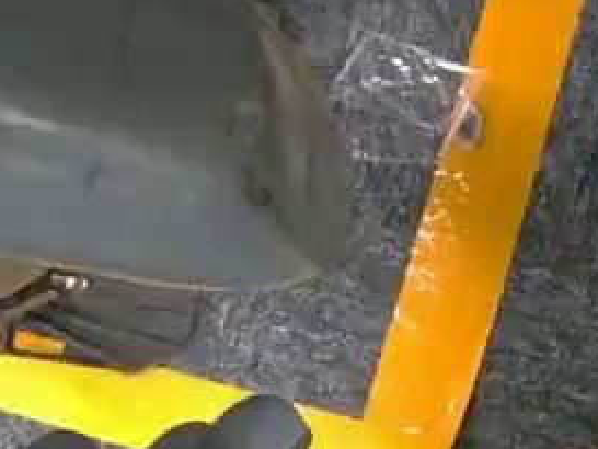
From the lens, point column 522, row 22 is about 0.685m away.
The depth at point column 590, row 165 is 0.661m.
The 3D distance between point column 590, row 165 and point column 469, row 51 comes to 0.106m.
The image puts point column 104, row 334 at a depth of 0.612m.
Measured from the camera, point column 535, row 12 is 0.686m away.
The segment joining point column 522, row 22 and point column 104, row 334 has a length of 0.341m.
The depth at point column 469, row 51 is 0.684m.
